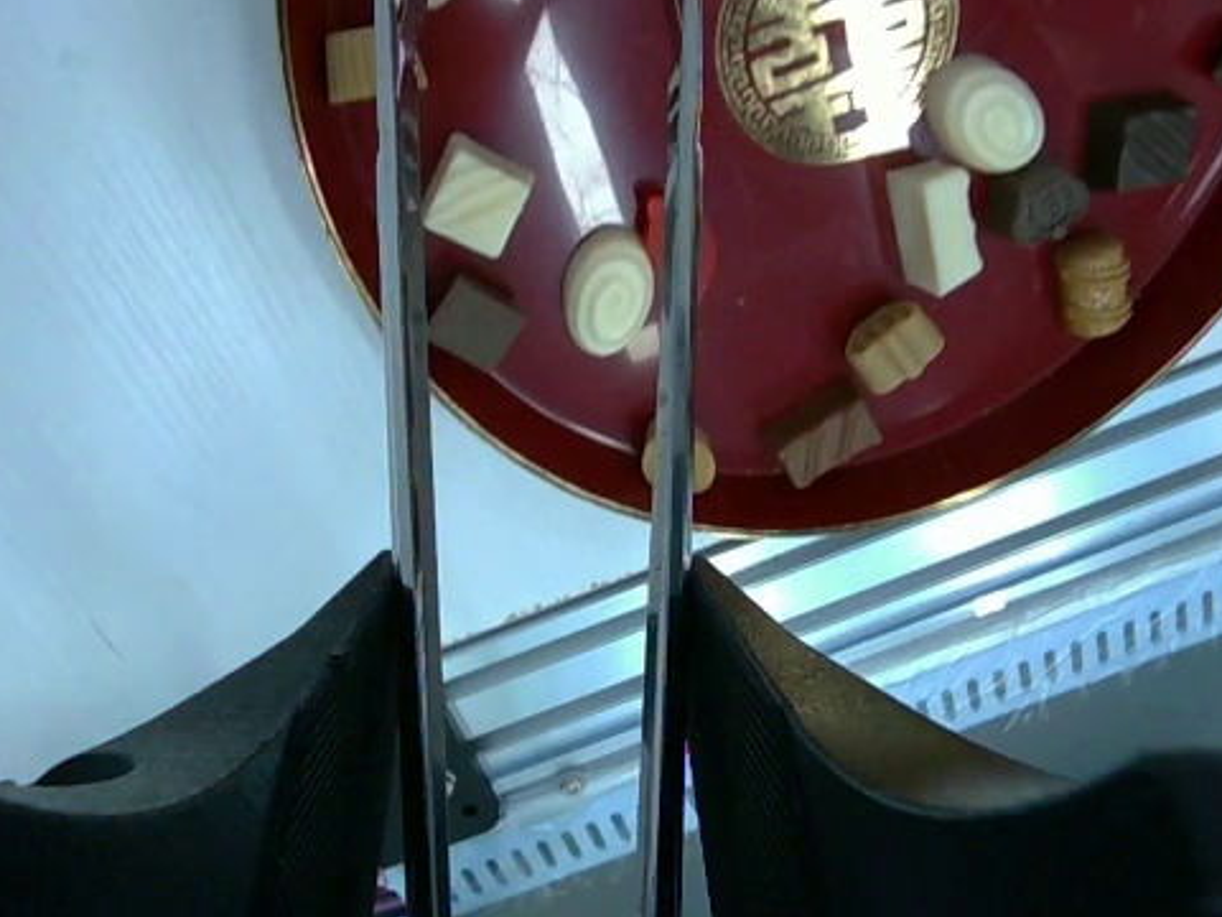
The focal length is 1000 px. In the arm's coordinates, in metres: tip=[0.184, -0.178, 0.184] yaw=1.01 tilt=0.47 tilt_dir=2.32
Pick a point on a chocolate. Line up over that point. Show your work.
Chocolate: at (1139, 136)
Spot straight below the gripper: (476, 303)
Gap right in the picture ≈ 0.194 m
Gap up in the picture ≈ 0.045 m
Picture right, in the arm's axes = (cos(yaw), sin(yaw)) = (cos(1.01), sin(1.01)) = (0.532, 0.847)
Picture up, in the arm's axes = (-sin(yaw), cos(yaw)) = (-0.847, 0.532)
Move = gap right × picture right + gap up × picture up = 0.194 × (0.532, 0.847) + 0.045 × (-0.847, 0.532) = (0.065, 0.188) m
Target = tip + move = (0.184, -0.178) + (0.065, 0.188) = (0.249, 0.010) m
Distance to move = √(0.065² + 0.188²) = 0.199 m
Lined up already (within 0.02 m)? 0.199 ≥ 0.02, so no
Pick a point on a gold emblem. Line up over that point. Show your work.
Gold emblem: at (841, 14)
Spot straight below the gripper: (476, 303)
Gap right in the picture ≈ 0.104 m
Gap up in the picture ≈ 0.076 m
Picture right, in the arm's axes = (cos(yaw), sin(yaw)) = (cos(1.01), sin(1.01)) = (0.532, 0.847)
Picture up, in the arm's axes = (-sin(yaw), cos(yaw)) = (-0.847, 0.532)
Move = gap right × picture right + gap up × picture up = 0.104 × (0.532, 0.847) + 0.076 × (-0.847, 0.532) = (-0.009, 0.129) m
Target = tip + move = (0.184, -0.178) + (-0.009, 0.129) = (0.175, -0.049) m
Distance to move = √((-0.009)² + 0.129²) = 0.129 m
Lined up already (within 0.02 m)? 0.129 ≥ 0.02, so no
